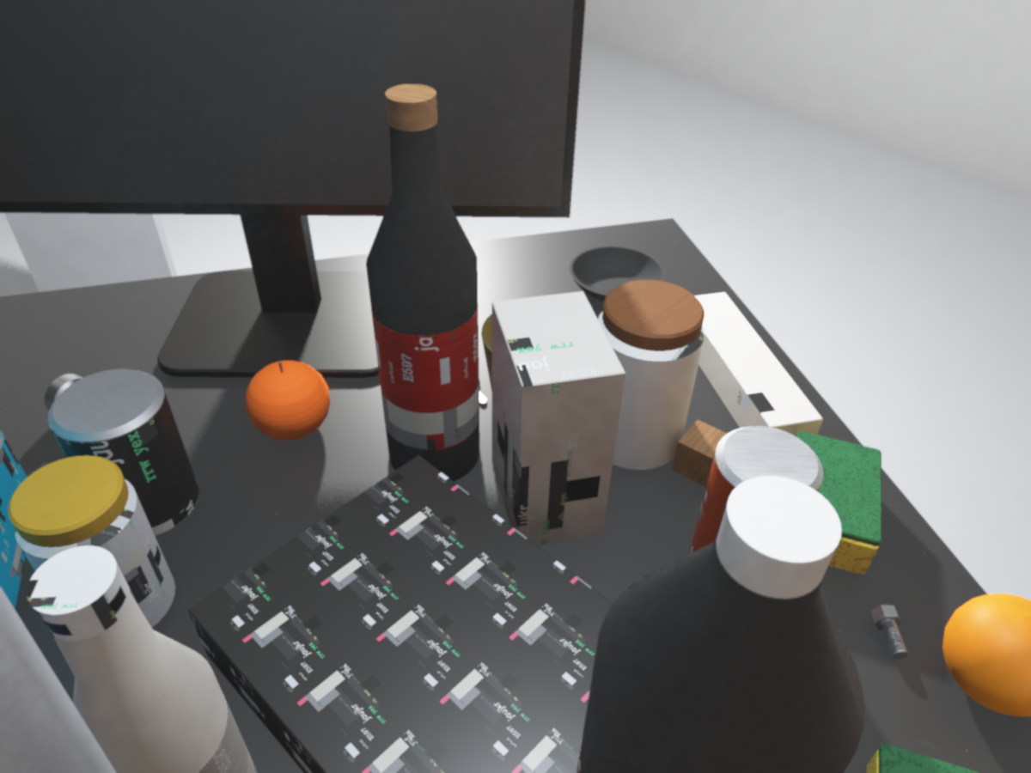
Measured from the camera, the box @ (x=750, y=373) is 0.691m away.
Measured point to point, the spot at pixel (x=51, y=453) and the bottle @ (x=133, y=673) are 0.417m apart.
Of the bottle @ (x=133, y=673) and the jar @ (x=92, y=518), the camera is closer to the bottle.
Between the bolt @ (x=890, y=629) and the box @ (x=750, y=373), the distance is 0.241m.
